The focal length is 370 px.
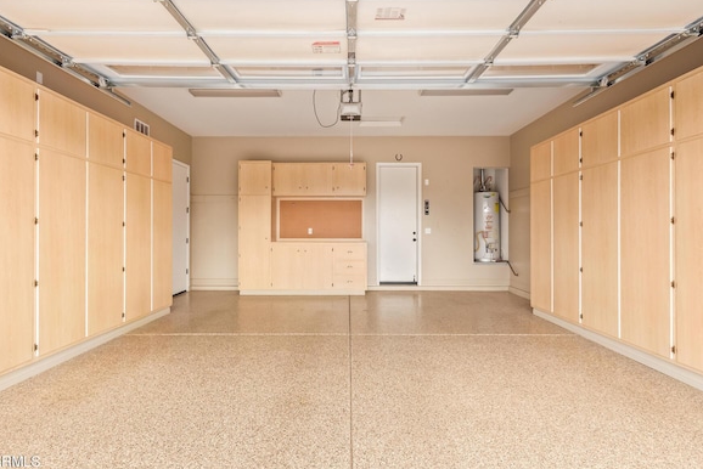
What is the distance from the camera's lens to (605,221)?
3.76m

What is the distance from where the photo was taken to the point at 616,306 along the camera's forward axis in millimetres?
3629

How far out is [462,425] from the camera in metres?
2.30

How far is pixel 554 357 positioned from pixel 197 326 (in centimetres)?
389

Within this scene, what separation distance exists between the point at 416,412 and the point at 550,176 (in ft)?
11.8

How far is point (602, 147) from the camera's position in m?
3.76

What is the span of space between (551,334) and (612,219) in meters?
1.42

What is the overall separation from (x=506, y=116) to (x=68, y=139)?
5.70m

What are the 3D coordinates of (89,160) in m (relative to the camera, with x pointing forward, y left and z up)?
(3.49, 2.52, 0.71)

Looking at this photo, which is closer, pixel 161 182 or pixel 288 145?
pixel 161 182

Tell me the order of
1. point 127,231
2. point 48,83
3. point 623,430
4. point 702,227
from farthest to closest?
point 127,231 → point 48,83 → point 702,227 → point 623,430

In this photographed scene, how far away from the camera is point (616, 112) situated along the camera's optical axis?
11.7 ft

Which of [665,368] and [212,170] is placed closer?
[665,368]

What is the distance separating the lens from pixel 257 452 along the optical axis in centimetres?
201

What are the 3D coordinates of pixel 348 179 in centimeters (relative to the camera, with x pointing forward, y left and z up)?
(675, 6, 101)

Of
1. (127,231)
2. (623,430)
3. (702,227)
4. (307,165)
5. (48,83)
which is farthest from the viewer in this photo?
(307,165)

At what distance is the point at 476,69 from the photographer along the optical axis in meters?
3.65

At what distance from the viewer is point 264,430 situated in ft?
7.28

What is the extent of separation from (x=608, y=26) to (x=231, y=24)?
2.91 metres

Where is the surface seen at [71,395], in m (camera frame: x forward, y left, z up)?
(2.66, 2.02, -1.16)

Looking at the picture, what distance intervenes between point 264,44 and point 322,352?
2825 millimetres

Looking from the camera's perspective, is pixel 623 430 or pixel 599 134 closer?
pixel 623 430

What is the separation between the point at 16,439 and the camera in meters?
2.10
